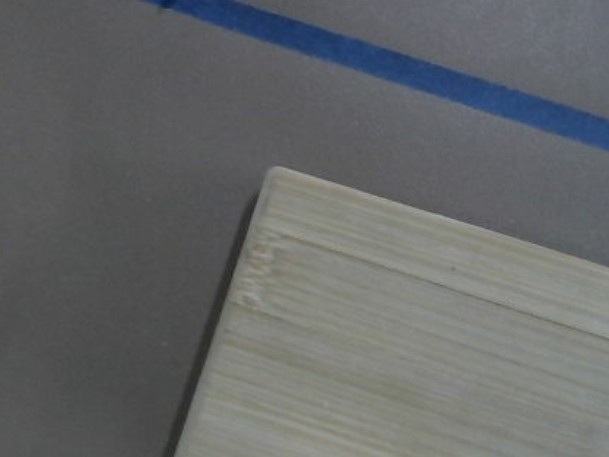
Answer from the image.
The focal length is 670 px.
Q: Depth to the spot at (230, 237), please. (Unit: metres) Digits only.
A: 0.209
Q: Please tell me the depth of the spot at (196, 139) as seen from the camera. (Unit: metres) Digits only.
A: 0.213
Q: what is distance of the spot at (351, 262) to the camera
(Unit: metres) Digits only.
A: 0.204
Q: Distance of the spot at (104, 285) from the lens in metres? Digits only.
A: 0.206
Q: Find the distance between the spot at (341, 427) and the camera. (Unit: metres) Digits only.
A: 0.197
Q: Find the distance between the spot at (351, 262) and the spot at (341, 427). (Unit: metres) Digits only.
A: 0.048
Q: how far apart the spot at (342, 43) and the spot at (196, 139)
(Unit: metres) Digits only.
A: 0.057
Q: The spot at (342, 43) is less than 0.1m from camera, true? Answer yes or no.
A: no
